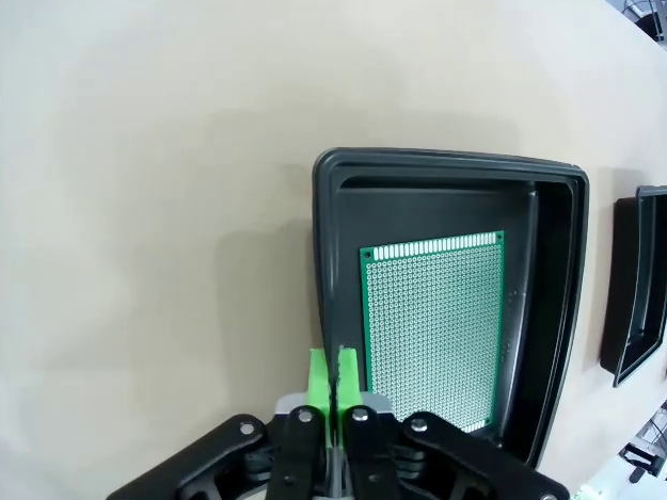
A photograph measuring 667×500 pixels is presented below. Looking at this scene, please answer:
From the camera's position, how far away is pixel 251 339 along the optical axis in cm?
17.3

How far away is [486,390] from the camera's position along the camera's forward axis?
0.607ft

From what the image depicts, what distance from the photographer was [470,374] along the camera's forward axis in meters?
0.180

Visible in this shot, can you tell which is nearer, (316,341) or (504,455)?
(504,455)

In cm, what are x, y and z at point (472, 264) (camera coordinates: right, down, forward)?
(6.4, 0.7, 16.9)

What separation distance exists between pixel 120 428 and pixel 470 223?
0.631 ft

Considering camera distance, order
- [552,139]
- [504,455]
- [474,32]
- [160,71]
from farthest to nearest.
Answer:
1. [552,139]
2. [474,32]
3. [160,71]
4. [504,455]

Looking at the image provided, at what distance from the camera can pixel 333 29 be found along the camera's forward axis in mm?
166

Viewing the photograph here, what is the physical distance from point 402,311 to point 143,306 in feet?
0.372

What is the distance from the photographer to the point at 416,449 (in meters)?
0.092

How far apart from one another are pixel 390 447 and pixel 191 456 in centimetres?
5.2

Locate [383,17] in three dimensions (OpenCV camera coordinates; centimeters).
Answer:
(2.6, -12.1, 17.4)

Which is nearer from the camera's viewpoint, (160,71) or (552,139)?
(160,71)

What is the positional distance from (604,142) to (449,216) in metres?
0.225

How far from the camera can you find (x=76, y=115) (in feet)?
0.422

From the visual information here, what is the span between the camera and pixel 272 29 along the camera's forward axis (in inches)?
6.10

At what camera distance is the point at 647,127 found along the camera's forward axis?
0.998 ft

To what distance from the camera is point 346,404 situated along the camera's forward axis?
0.376 feet

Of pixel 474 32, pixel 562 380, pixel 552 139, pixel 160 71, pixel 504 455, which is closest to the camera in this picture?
pixel 504 455

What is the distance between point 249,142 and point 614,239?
0.319 metres

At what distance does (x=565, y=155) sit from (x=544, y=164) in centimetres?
13.4

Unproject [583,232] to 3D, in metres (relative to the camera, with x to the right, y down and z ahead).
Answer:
(0.118, -0.008, 0.155)

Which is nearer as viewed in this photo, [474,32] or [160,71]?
[160,71]
